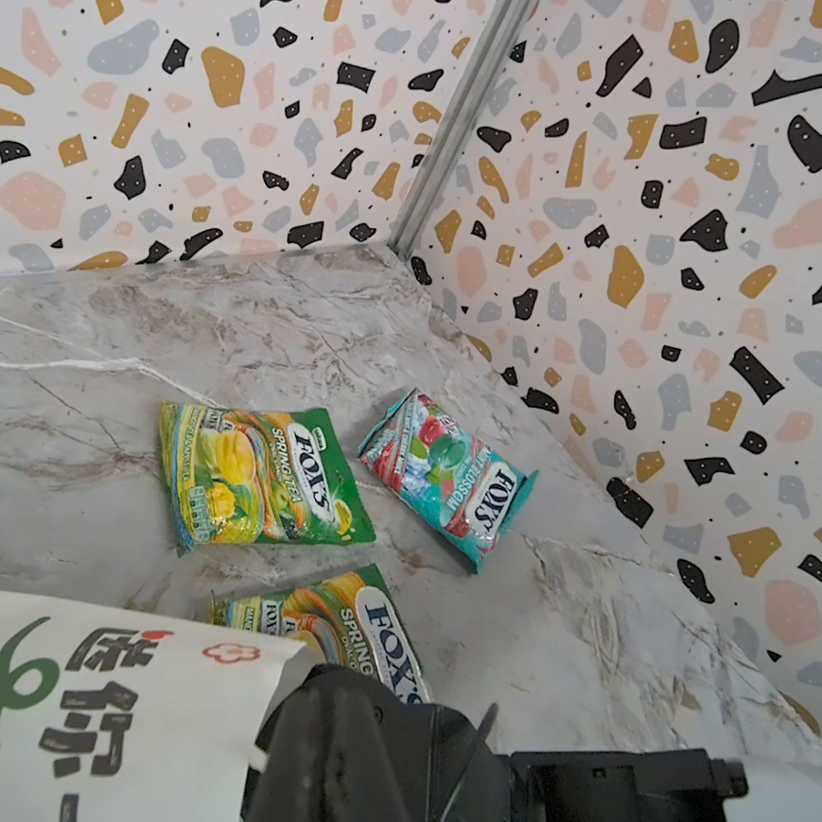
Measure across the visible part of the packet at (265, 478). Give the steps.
Real span: about 10.9 cm
Edges: (262, 412), (269, 542)
Span in the image = sqrt((269 - 262)^2 + (542 - 412)^2) = 130 px
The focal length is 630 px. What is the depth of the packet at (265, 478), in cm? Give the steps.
Distance from the camera = focal length * real span / span in the image = 630 * 10.9 / 130 = 52.8 cm
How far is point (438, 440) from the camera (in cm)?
60.0
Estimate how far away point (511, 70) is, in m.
0.76
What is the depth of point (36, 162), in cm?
55.9
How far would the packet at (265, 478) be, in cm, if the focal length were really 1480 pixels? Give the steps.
Distance from the camera = focal length * real span / span in the image = 1480 * 10.9 / 130 = 124.1 cm
